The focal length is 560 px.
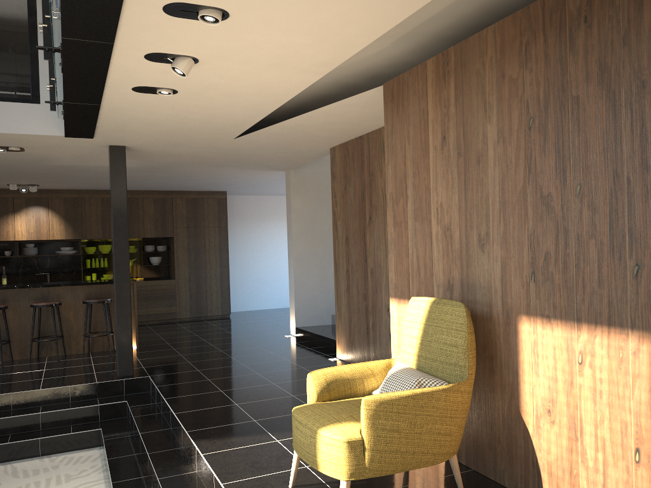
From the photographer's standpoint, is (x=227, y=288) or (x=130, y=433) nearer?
(x=130, y=433)

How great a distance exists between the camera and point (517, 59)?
3.09 m

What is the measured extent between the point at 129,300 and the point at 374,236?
2.95 m

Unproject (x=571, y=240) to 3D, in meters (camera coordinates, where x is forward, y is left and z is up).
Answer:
(2.80, -1.22, 0.06)

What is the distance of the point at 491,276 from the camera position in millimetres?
3342

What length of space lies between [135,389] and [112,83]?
3.70 meters

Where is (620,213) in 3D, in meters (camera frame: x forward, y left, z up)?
(2.55, -1.33, 0.17)

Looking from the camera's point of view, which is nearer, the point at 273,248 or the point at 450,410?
the point at 450,410

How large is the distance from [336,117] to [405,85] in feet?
4.86

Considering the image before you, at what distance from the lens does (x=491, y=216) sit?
332cm

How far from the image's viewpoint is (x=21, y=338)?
790 cm

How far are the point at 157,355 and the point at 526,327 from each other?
5.95 metres

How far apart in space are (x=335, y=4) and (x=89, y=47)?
153cm

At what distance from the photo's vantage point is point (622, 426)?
2.58m

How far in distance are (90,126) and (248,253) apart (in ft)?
25.6

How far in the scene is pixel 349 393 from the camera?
11.5 ft

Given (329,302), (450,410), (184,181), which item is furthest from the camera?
(184,181)

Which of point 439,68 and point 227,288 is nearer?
point 439,68

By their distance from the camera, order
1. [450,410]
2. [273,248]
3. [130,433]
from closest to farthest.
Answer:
[450,410] → [130,433] → [273,248]

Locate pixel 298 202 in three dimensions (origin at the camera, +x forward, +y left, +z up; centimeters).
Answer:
(911, 44, 80)

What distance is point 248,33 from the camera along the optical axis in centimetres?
328

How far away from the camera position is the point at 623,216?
2.53m

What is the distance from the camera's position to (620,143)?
8.32 feet
